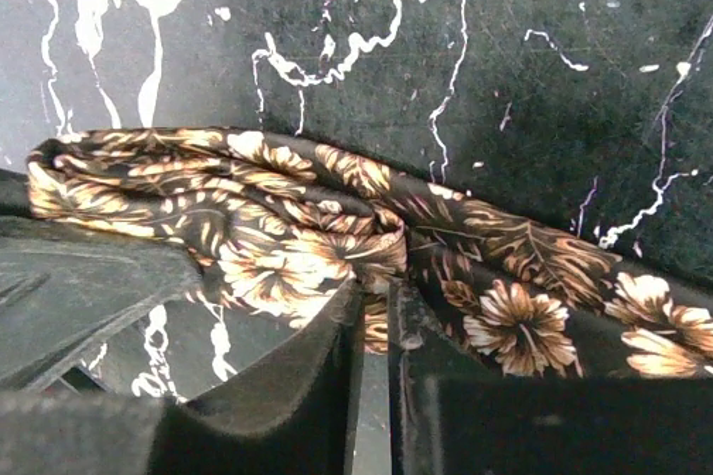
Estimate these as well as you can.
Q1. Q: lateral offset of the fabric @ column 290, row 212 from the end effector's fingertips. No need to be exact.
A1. Left 2 cm.

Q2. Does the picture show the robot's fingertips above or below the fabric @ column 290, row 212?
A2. Below.

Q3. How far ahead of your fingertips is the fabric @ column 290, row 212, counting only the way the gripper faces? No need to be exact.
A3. ~1 cm.

